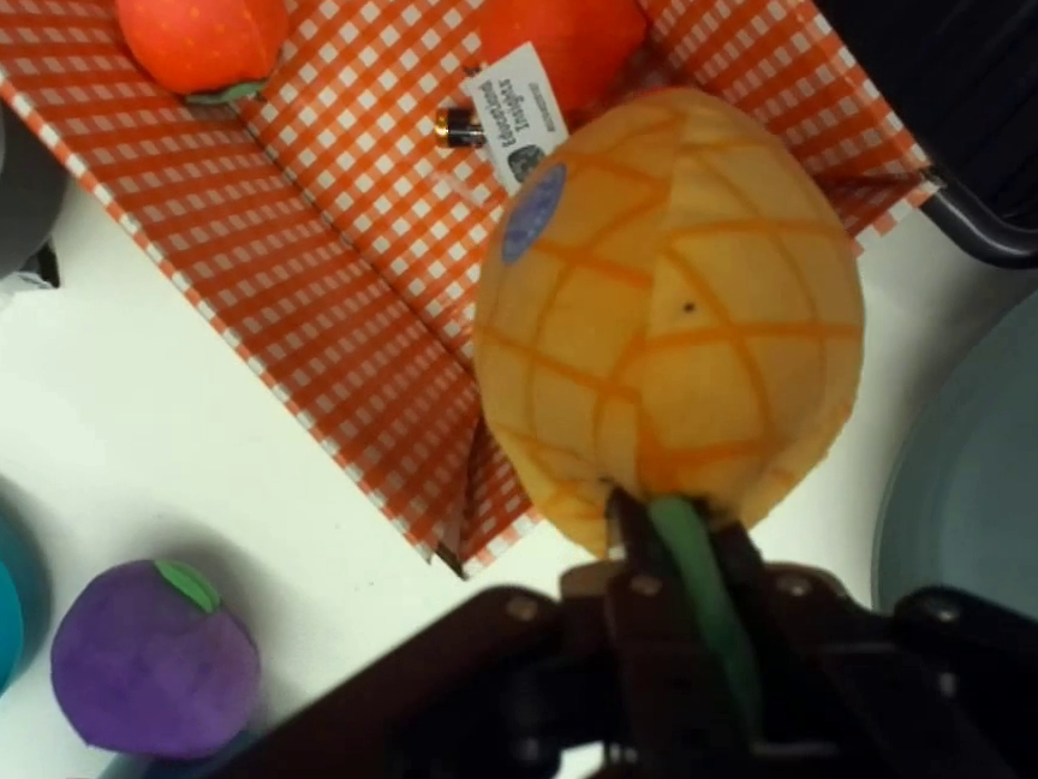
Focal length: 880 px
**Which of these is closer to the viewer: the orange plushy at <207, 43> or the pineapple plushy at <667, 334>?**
Looks like the pineapple plushy.

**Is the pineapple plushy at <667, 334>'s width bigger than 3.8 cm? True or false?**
True.

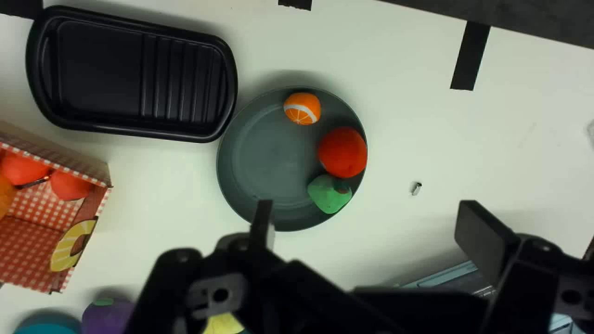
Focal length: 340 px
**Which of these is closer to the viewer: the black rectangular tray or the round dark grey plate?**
Looks like the black rectangular tray.

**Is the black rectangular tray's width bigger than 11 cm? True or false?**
True.

